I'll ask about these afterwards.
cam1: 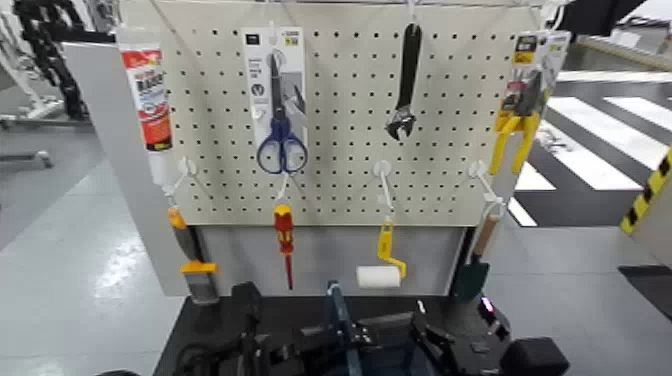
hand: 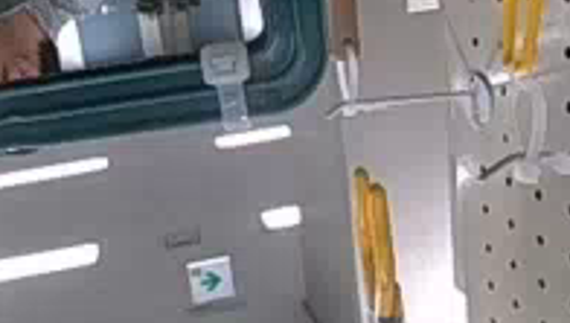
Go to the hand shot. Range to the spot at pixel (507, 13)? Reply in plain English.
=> The spot at pixel (507, 13) sits 0.24 m from the camera.
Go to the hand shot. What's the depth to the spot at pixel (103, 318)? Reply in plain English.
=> In camera coordinates, the spot at pixel (103, 318) has a depth of 2.90 m.
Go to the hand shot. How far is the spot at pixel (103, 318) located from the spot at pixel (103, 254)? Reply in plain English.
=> The distance separating the spot at pixel (103, 318) and the spot at pixel (103, 254) is roughly 0.39 m.
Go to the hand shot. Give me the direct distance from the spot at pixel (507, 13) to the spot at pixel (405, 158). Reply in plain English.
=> The distance separating the spot at pixel (507, 13) and the spot at pixel (405, 158) is roughly 2.24 m.
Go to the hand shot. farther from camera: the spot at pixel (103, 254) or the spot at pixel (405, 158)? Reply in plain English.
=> Comparing the spot at pixel (405, 158) and the spot at pixel (103, 254), the more distant object is the spot at pixel (103, 254).
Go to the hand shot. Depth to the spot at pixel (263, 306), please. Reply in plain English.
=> The range from the camera to the spot at pixel (263, 306) is 2.98 m.
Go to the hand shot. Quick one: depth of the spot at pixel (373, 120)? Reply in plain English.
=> Seen from the camera, the spot at pixel (373, 120) lies at a depth of 2.37 m.
